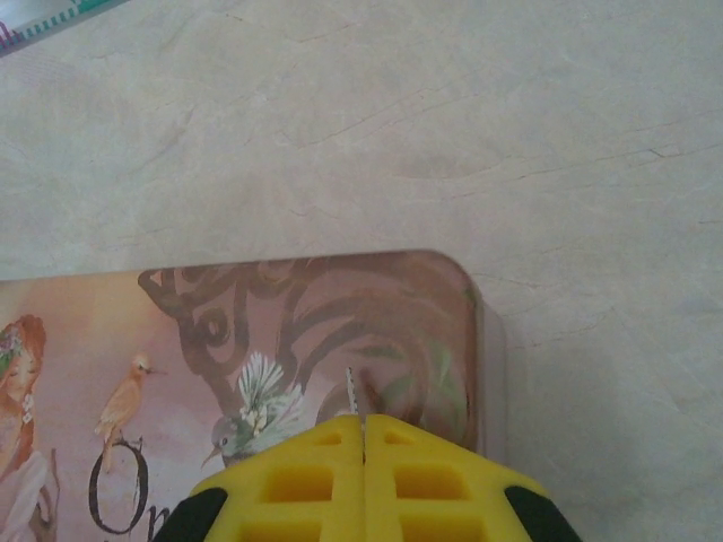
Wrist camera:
The tin box @ (282, 339) from the key @ (351, 393), distance?
That's roughly 2.6cm.
I'm trying to tell which is farther from the camera, the tin box @ (282, 339) or the surface at (48, 67).
That would be the surface at (48, 67).
i need the depth for the key @ (351, 393)
That's 10.8cm.
Check whether the surface at (202, 29) lies at a greater depth than the surface at (468, 180).
Yes
Is the surface at (72, 442) further back in the scene than the surface at (560, 97)?
No
For this image, determine the depth of the surface at (603, 447).
It's 15.8cm away.
Distance of the surface at (554, 143) from the lens?
Maybe 18.7cm.
how far the surface at (72, 442) from the surface at (468, 180)
roughly 18.0cm
